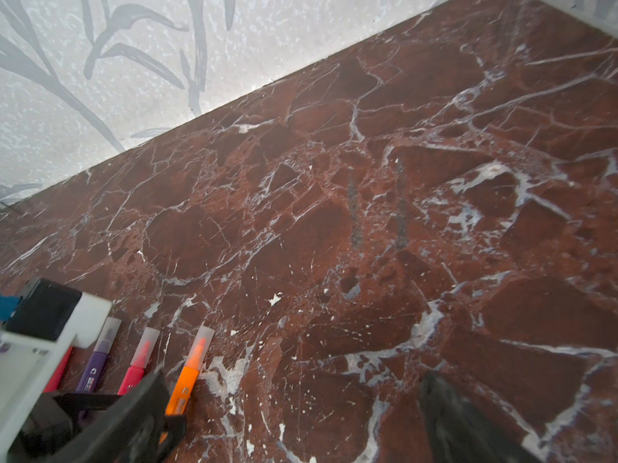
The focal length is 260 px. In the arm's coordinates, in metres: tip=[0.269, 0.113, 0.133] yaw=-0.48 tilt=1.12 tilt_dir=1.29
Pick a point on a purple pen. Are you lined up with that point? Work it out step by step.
Purple pen: at (99, 352)
Where the gripper would land if lowered vertically: (356, 408)
Error right in the picture ≈ -0.274 m
Error up in the picture ≈ 0.051 m
Picture right, in the arm's axes = (cos(yaw), sin(yaw)) = (cos(-0.48), sin(-0.48)) = (0.887, -0.462)
Picture up, in the arm's axes = (-sin(yaw), cos(yaw)) = (0.462, 0.887)
Move = error right * picture right + error up * picture up = -0.274 * (0.887, -0.462) + 0.051 * (0.462, 0.887) = (-0.219, 0.172) m
New position = tip + move = (0.269, 0.113) + (-0.219, 0.172) = (0.050, 0.285) m
Length of the move = sqrt((-0.219)^2 + 0.172^2) = 0.278 m
Lined up (within 0.02 m)? 0.278 >= 0.02, so no
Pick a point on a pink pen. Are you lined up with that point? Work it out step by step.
Pink pen: at (148, 346)
Where the gripper would land if lowered vertically: (356, 408)
Error right in the picture ≈ -0.207 m
Error up in the picture ≈ 0.053 m
Picture right, in the arm's axes = (cos(yaw), sin(yaw)) = (cos(-0.48), sin(-0.48)) = (0.887, -0.462)
Picture up, in the arm's axes = (-sin(yaw), cos(yaw)) = (0.462, 0.887)
Move = error right * picture right + error up * picture up = -0.207 * (0.887, -0.462) + 0.053 * (0.462, 0.887) = (-0.159, 0.143) m
New position = tip + move = (0.269, 0.113) + (-0.159, 0.143) = (0.110, 0.256) m
Length of the move = sqrt((-0.159)^2 + 0.143^2) = 0.214 m
Lined up (within 0.02 m)? 0.214 >= 0.02, so no
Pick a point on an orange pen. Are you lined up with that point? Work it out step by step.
Orange pen: at (194, 362)
Where the gripper would land if lowered vertically: (356, 408)
Error right in the picture ≈ -0.145 m
Error up in the picture ≈ 0.036 m
Picture right, in the arm's axes = (cos(yaw), sin(yaw)) = (cos(-0.48), sin(-0.48)) = (0.887, -0.462)
Picture up, in the arm's axes = (-sin(yaw), cos(yaw)) = (0.462, 0.887)
Move = error right * picture right + error up * picture up = -0.145 * (0.887, -0.462) + 0.036 * (0.462, 0.887) = (-0.112, 0.099) m
New position = tip + move = (0.269, 0.113) + (-0.112, 0.099) = (0.157, 0.212) m
Length of the move = sqrt((-0.112)^2 + 0.099^2) = 0.149 m
Lined up (within 0.02 m)? 0.149 >= 0.02, so no
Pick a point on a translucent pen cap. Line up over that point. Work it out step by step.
Translucent pen cap: at (114, 322)
Where the gripper would land if lowered vertically: (356, 408)
Error right in the picture ≈ -0.269 m
Error up in the picture ≈ 0.083 m
Picture right, in the arm's axes = (cos(yaw), sin(yaw)) = (cos(-0.48), sin(-0.48)) = (0.887, -0.462)
Picture up, in the arm's axes = (-sin(yaw), cos(yaw)) = (0.462, 0.887)
Move = error right * picture right + error up * picture up = -0.269 * (0.887, -0.462) + 0.083 * (0.462, 0.887) = (-0.200, 0.198) m
New position = tip + move = (0.269, 0.113) + (-0.200, 0.198) = (0.069, 0.311) m
Length of the move = sqrt((-0.200)^2 + 0.198^2) = 0.281 m
Already lined up (within 0.02 m)? 0.281 >= 0.02, so no
